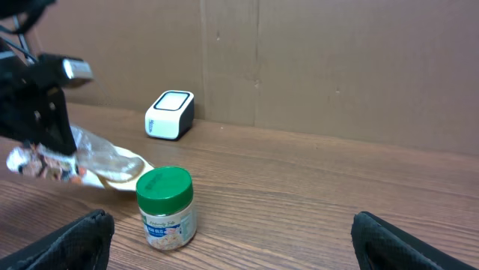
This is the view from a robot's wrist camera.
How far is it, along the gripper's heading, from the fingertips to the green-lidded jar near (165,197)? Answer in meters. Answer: 0.141 m
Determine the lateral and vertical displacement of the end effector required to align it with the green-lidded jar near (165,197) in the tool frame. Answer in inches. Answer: 3.1 in to the left / 4.1 in down
